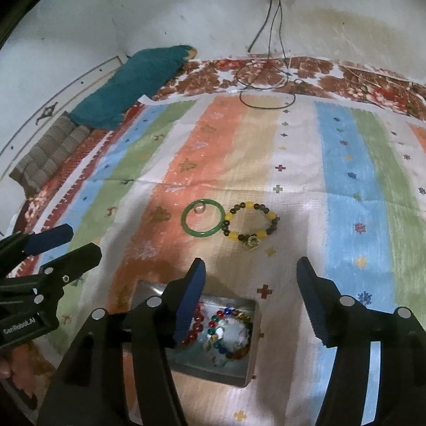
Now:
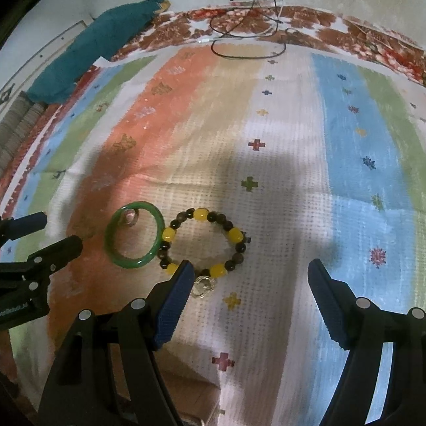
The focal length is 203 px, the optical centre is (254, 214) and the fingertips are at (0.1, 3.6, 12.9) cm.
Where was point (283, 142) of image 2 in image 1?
[297, 166]
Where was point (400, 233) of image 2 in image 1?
[375, 213]
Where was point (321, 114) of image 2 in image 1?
[320, 147]
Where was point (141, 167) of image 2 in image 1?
[204, 180]
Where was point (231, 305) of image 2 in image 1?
[269, 254]
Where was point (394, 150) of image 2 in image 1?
[371, 166]
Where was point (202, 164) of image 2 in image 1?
[247, 179]
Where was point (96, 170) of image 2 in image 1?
[166, 180]
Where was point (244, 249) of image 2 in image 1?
[277, 223]
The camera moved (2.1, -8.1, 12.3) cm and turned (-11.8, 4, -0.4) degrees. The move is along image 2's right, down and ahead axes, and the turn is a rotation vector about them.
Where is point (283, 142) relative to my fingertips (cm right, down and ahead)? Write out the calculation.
Same point in image 1: (297, 166)
Lens distortion: small
With the camera's turn undone = (297, 166) rotated by (11.8, -4, 0.4) degrees = (285, 120)
Disparity in y = 120 − 142 = -22 px
Pixels from centre = 120 − 214 = -94 px
Depth = (focal length × move down − pixels from centre × move ahead) / disparity = (203 × (-8.1) − (-94) × 12.3) / (-22) = (-1644.3 − (-1156.2)) / (-22) = -488.1 / (-22) = 22.2 cm
Right of the camera ≈ 3.5 cm
Down from the camera ≈ -8.2 cm
From the fingertips = (right, down, depth) − fingertips = (3.5, -8.2, 22.2) − (0.1, 3.6, 12.9) = (3.4, -11.8, 9.3) cm
Between the fingers? no
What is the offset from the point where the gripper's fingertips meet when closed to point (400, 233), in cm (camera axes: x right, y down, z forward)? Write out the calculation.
Same point in image 1: (375, 213)
Lens distortion: noticeable, but triangulation still works here
With the camera's turn undone = (375, 213) rotated by (11.8, -4, 0.4) degrees = (359, 172)
Disparity in y = 172 − 233 = -61 px
Pixels from centre = 172 − 214 = -42 px
Depth = (focal length × move down − pixels from centre × move ahead) / disparity = (203 × (-8.1) − (-42) × 12.3) / (-61) = (-1644.3 − (-516.6)) / (-61) = -1127.7 / (-61) = 18.5 cm
Right of the camera ≈ 16.5 cm
Down from the camera ≈ 2.1 cm
From the fingertips = (right, down, depth) − fingertips = (16.5, 2.1, 18.5) − (0.1, 3.6, 12.9) = (16.4, -1.5, 5.6) cm
Between the fingers? no
